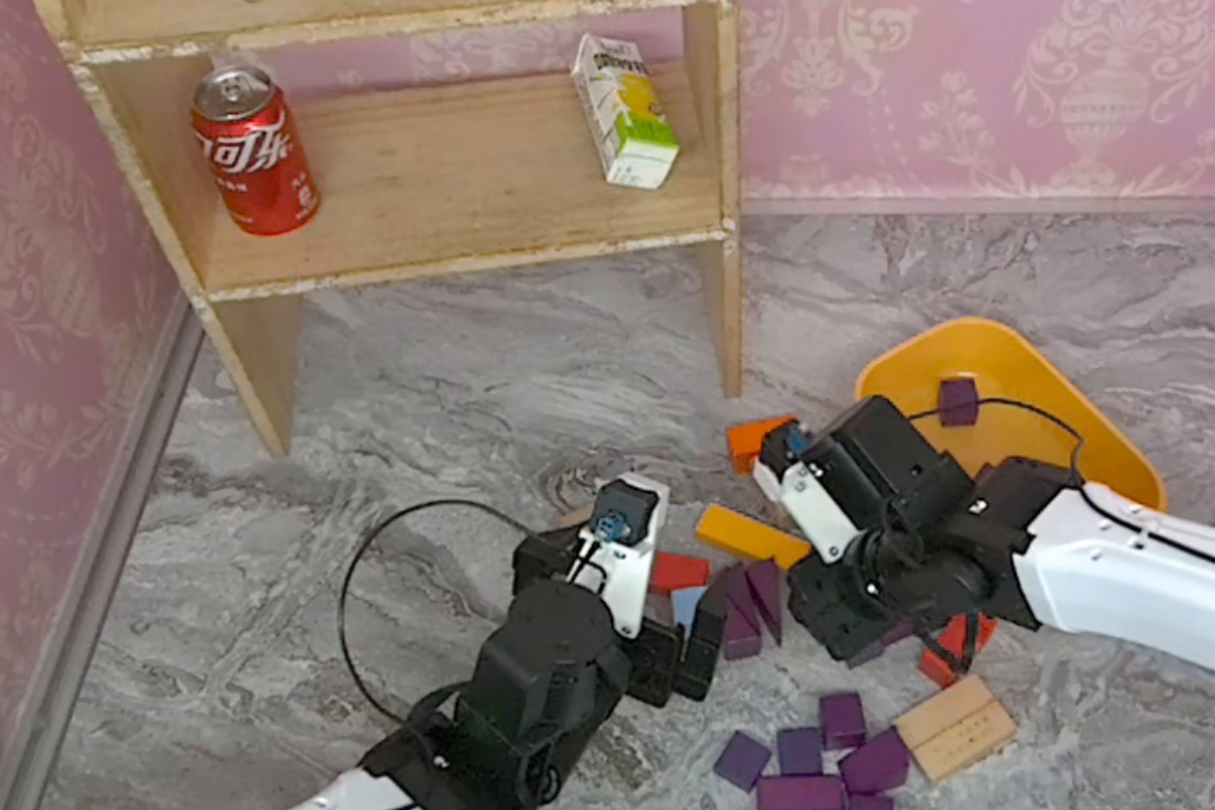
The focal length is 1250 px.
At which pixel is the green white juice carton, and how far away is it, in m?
(624, 108), 0.924 m
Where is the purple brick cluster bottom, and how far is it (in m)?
(824, 804), 0.856 m
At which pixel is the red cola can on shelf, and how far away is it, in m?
(244, 133), 0.840 m
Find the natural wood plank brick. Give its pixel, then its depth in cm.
(948, 733), 88.3 cm
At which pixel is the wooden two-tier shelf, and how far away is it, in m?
(419, 178), 0.959 m
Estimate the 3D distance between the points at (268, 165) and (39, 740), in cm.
48.3
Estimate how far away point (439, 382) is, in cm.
109.6
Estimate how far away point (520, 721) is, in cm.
63.0
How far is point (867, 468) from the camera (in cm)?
70.2
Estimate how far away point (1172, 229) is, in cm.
121.8
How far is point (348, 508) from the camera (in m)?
1.02
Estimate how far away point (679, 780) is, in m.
0.88
